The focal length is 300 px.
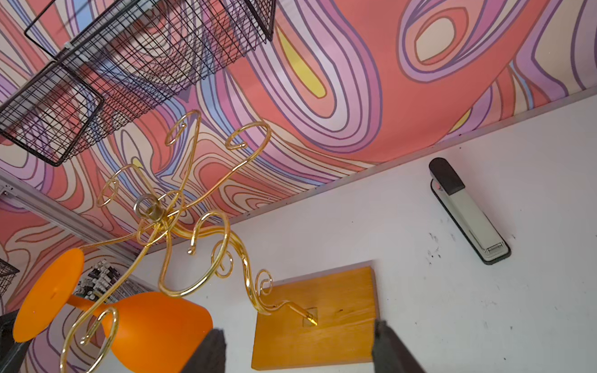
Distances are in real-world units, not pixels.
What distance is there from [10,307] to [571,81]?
1.172 meters

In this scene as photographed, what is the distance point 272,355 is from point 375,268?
206mm

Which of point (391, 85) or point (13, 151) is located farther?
point (13, 151)

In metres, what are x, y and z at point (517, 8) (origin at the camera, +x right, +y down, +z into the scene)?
(0.307, -0.234, 0.417)

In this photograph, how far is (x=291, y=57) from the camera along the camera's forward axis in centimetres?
49.0

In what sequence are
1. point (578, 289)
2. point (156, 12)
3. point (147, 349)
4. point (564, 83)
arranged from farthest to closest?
point (564, 83)
point (156, 12)
point (578, 289)
point (147, 349)

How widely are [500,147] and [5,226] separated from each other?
1.048 metres

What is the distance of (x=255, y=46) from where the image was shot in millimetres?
473

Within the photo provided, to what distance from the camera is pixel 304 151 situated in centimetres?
63.2

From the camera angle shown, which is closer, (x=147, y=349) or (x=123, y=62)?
(x=147, y=349)

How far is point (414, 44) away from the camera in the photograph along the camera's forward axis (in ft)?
1.519

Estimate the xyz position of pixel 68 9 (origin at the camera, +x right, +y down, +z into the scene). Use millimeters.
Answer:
(-357, -259, 452)

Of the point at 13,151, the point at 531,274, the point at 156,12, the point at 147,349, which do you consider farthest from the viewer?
the point at 13,151

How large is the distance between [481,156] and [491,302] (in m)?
0.225

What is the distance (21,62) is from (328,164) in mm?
588

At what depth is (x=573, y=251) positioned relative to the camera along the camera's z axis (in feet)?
1.238

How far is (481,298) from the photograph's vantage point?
40.1 centimetres

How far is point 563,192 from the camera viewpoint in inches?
16.41

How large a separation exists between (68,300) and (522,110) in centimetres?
68.3

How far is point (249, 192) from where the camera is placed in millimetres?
730

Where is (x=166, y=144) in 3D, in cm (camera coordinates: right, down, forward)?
(-28.1, -8.5, 63.9)

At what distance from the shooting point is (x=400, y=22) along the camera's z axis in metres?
0.440

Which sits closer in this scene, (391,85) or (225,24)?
(225,24)
